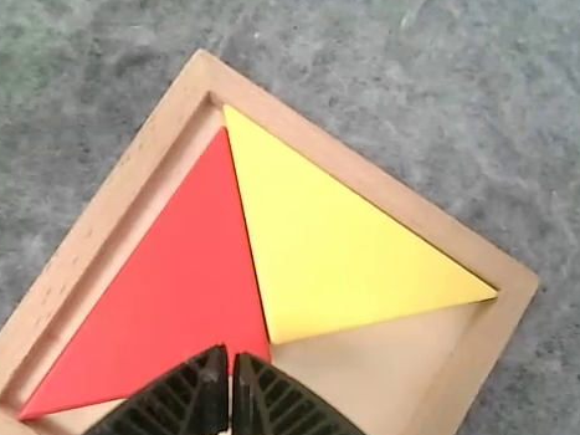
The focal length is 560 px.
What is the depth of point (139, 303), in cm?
15.3
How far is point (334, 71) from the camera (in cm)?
17.3
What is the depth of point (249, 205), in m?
0.157
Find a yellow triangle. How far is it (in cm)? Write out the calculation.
Position in the image: (338, 265)
Edges: (268, 333), (361, 198)
Size in pixels = √((361 - 268)² + (333 - 198)²) = 164 px
True size ≈ 4.7 cm
Distance from the camera = focal length · true size / size in pixels = 560 · 4.7 / 164 = 16.0 cm
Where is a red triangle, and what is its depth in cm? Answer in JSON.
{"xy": [183, 296], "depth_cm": 15.4}
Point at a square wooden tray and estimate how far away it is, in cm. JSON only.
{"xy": [406, 377], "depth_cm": 16.7}
